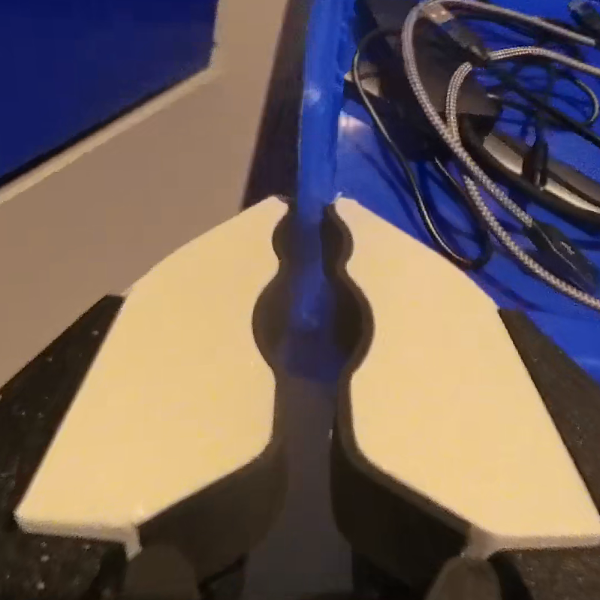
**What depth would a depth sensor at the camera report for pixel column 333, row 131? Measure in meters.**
Roughly 0.133 meters from the viewpoint.

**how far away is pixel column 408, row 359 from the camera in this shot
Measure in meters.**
The camera is 0.083 meters from pixel column 408, row 359.

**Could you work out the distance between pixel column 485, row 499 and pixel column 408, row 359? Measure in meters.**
Looks like 0.021 meters.

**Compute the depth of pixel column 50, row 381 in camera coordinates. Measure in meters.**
0.080 meters, roughly.

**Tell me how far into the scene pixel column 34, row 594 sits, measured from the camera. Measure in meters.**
Pixel column 34, row 594 sits about 0.060 meters away.

